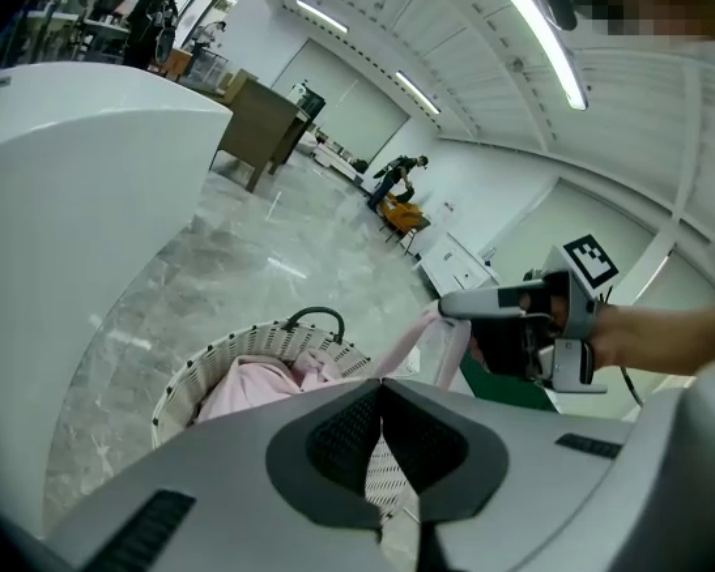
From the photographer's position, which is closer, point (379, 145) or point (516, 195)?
point (516, 195)

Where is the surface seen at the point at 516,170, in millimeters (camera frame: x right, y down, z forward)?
(2573, -1913, 2337)

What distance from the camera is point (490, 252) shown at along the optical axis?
244.4 cm

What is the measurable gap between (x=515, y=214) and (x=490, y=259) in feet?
2.52

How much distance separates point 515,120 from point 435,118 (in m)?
2.62

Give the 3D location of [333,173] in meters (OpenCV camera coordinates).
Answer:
(-0.659, -2.934, 4.719)

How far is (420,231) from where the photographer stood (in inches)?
132.46

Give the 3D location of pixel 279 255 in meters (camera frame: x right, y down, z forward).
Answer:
(-0.471, -0.181, 1.148)

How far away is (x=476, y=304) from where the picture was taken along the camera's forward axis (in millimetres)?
164

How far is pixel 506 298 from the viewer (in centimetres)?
14.9

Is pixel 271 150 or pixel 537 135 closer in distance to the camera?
pixel 271 150

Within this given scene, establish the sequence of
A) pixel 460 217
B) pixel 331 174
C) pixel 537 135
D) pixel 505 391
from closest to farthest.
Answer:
pixel 505 391
pixel 537 135
pixel 460 217
pixel 331 174

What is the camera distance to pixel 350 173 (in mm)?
5104

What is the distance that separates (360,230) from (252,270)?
5.943 feet

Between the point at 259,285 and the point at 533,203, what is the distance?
3.36 meters

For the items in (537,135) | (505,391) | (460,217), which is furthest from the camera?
(460,217)

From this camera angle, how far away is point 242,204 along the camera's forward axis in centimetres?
125.5

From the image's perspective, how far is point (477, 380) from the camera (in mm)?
1429

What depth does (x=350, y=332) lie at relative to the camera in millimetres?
1084

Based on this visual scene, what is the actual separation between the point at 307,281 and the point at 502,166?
3.78 meters

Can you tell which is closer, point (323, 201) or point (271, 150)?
point (271, 150)

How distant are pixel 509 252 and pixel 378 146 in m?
4.50

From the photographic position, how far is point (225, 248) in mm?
908
